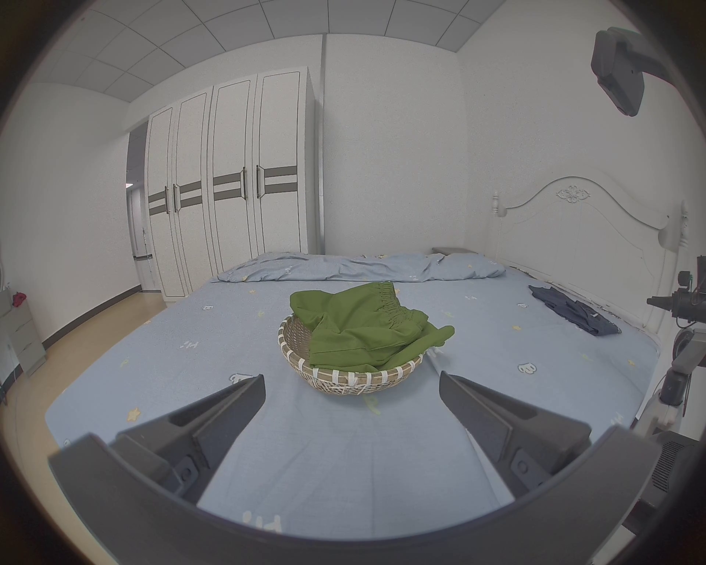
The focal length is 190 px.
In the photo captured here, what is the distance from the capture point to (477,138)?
140.3cm

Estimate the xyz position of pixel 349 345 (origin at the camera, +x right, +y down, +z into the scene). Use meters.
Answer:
(-0.006, 0.099, 0.294)

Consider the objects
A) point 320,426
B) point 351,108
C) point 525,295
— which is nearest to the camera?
point 320,426

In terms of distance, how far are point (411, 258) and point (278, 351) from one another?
2.952 feet

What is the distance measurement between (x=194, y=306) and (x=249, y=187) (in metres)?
1.009

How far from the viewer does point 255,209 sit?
1276 millimetres

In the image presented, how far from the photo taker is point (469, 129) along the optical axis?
4.883ft

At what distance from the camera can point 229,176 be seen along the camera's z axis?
1172 millimetres

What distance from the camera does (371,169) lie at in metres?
1.684

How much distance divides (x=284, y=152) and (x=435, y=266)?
126.9 centimetres

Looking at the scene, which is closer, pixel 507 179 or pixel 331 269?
pixel 331 269

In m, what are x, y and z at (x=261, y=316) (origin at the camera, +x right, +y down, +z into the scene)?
(-0.288, 0.107, 0.565)

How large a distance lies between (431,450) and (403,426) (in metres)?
0.056

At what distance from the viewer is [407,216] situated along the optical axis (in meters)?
1.843

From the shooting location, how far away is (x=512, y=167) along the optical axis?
41.57 inches

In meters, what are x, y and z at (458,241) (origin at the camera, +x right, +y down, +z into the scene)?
(1.175, -0.470, 1.940)

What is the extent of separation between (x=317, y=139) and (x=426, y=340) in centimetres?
198.7

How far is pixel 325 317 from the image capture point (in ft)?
1.166

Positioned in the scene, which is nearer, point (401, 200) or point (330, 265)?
point (330, 265)

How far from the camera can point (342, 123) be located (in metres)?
1.512

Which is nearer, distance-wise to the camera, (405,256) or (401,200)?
(405,256)

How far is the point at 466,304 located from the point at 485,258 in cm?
69.6

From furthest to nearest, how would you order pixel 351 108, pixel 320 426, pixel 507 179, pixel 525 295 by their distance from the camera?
pixel 351 108, pixel 507 179, pixel 525 295, pixel 320 426
